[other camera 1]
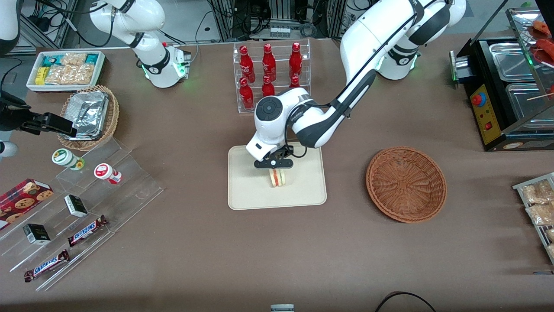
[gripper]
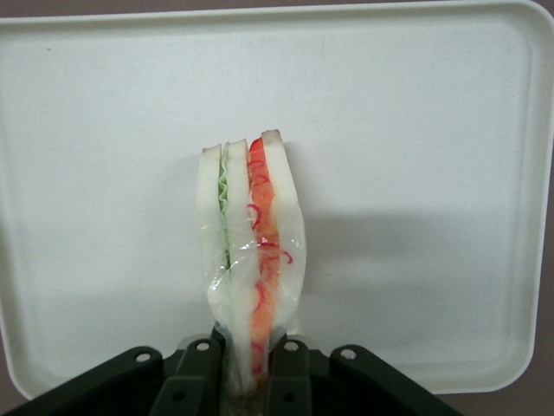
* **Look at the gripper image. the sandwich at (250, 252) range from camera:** 14.2 centimeters
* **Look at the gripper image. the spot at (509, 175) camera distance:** 23.1 centimeters
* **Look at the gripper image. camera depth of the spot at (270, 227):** 14.8 centimeters
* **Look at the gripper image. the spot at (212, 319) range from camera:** 24.4 centimeters
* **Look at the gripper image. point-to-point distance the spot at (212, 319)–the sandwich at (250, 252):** 12.5 centimeters
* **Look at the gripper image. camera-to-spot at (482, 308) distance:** 24.7 centimeters
